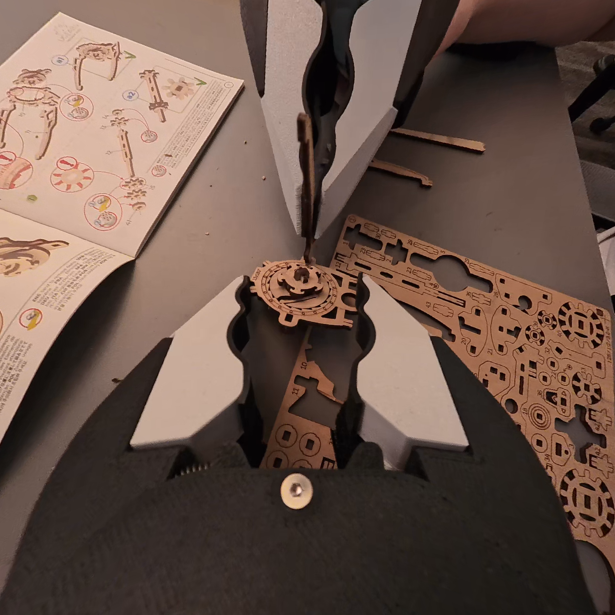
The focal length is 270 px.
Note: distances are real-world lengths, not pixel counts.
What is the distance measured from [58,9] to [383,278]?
11.99 inches

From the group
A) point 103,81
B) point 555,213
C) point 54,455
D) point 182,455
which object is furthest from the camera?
point 555,213

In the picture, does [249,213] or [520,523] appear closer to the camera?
[520,523]

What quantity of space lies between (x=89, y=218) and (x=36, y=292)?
0.167 feet

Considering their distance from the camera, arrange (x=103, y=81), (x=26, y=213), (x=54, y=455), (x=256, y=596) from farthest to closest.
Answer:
(x=103, y=81) > (x=26, y=213) > (x=54, y=455) > (x=256, y=596)

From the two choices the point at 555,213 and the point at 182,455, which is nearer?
the point at 182,455

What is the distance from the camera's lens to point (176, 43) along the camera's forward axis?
19.8 centimetres

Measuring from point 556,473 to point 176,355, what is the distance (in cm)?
19.3

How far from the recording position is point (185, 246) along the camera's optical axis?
156 millimetres

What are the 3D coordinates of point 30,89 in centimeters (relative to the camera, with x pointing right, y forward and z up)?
(-17.7, 17.0, 14.0)

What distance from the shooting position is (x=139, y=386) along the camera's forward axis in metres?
0.075

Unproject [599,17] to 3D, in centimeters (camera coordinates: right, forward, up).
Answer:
(25.1, 22.9, 25.0)

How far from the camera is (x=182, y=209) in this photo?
16.2 cm

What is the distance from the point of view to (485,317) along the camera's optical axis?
0.165 metres

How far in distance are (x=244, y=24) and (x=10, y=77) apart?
175 millimetres

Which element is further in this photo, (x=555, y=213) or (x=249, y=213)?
(x=555, y=213)

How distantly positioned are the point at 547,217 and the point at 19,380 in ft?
1.054

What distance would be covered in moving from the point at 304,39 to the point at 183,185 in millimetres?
101

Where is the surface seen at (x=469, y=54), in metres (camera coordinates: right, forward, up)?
(0.146, 0.241, 0.229)

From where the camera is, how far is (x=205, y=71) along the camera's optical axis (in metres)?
0.194

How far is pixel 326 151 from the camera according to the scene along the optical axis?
0.615 ft

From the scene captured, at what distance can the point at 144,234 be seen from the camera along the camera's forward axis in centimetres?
15.1

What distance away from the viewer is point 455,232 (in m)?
0.184
